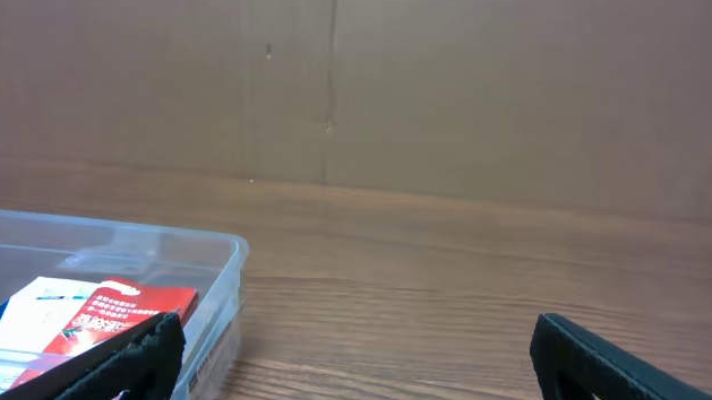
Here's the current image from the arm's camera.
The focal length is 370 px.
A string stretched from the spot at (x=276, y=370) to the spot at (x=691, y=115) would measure 67.3 centimetres.
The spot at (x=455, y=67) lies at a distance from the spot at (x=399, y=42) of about 9.4 centimetres.
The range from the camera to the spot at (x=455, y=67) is 55.7 centimetres.
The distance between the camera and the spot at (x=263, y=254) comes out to 44.6 centimetres.
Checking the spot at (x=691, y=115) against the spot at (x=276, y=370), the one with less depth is the spot at (x=276, y=370).
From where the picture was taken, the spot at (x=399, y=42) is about 55.2 centimetres away.
